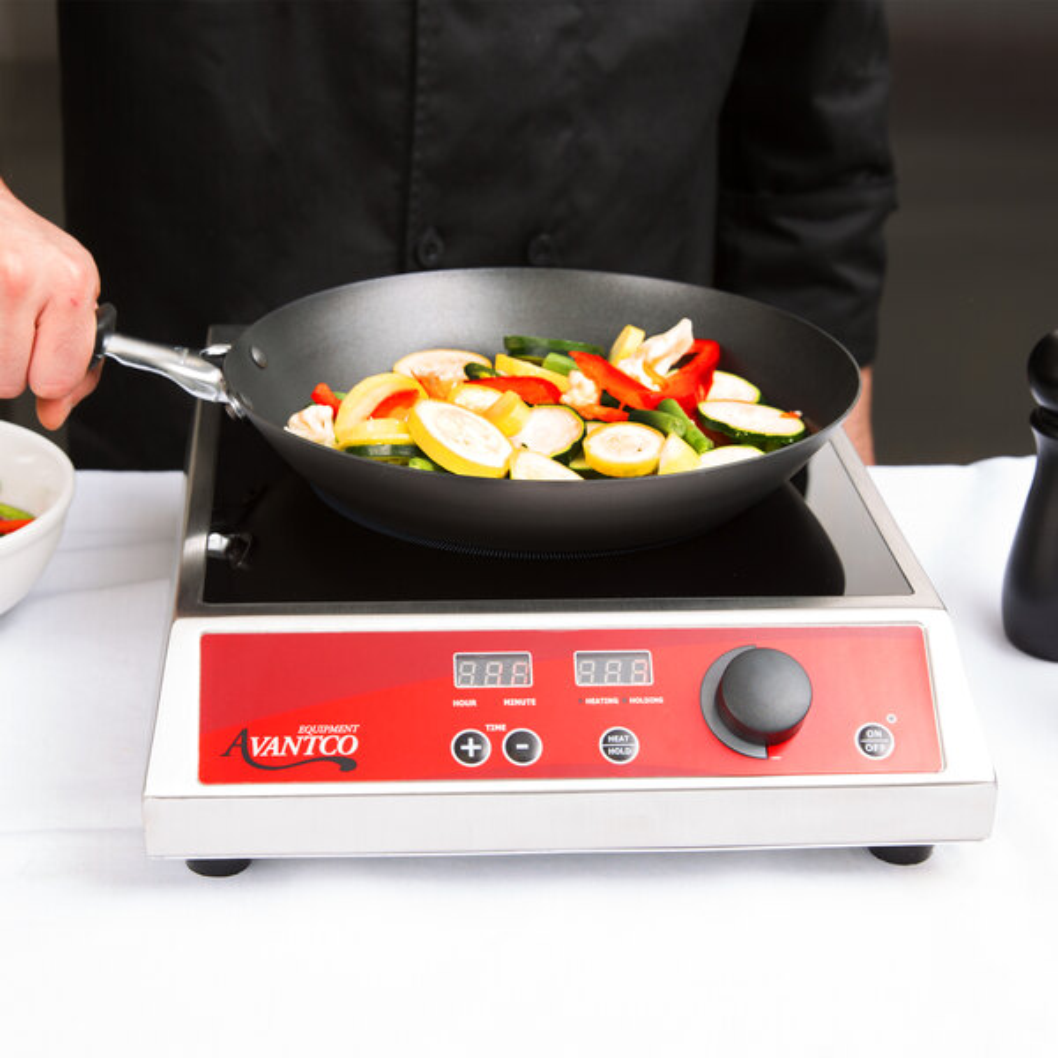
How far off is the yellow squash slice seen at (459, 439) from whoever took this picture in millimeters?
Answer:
About 862 mm.
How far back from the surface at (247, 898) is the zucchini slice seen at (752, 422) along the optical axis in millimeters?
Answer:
About 120 mm.
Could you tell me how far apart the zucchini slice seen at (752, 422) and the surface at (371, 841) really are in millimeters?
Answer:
About 269 mm.
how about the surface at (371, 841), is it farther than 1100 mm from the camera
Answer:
No.
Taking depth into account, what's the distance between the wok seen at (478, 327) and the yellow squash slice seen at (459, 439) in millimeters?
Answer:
About 156 mm.
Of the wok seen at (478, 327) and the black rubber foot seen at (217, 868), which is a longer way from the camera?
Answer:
The wok.
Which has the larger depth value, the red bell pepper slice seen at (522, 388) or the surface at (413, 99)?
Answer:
The surface at (413, 99).
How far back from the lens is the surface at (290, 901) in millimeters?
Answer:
About 792 mm.
